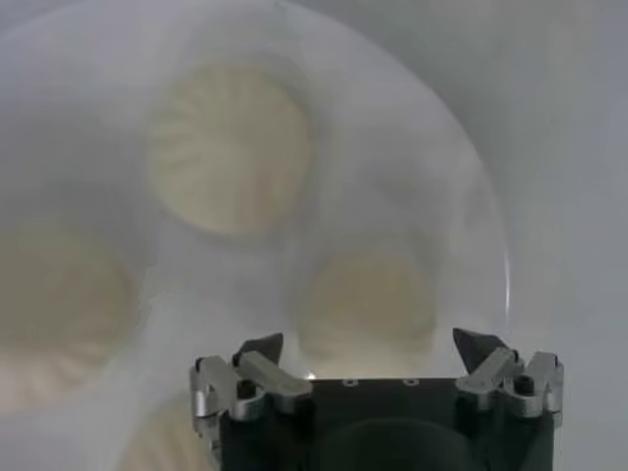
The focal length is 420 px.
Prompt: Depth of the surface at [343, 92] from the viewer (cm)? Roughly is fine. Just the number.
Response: 22

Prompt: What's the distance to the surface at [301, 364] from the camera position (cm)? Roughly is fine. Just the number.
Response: 24

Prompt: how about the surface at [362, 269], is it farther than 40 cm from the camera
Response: No.

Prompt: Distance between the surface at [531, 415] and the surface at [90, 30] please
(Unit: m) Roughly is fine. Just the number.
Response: 0.23

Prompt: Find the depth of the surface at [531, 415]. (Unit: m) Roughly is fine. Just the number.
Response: 0.14

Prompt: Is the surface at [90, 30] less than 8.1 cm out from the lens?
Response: No.

